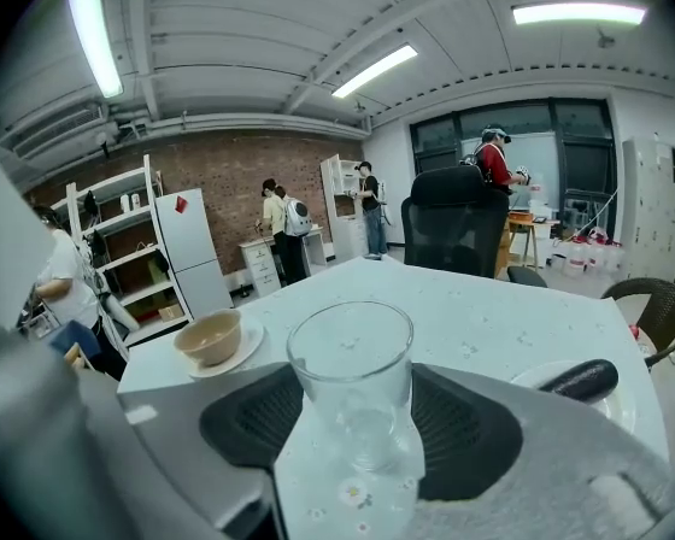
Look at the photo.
1. The spot at (404, 186) vs the spot at (440, 191), which is nearer the lens?
the spot at (440, 191)
2. Am I right that the spot at (521, 245) is closer to the camera than the spot at (405, 178), or not? True or false?
true
3. What's the z-distance of the spot at (350, 177) from the camera, in meters?
roughly 3.30 m
4. How much farther into the scene does the spot at (329, 235) lie than the spot at (236, 200), in meters?
roughly 1.07 m
5. The spot at (521, 245) to the spot at (405, 178), how far, in meters?
roughly 2.36 m
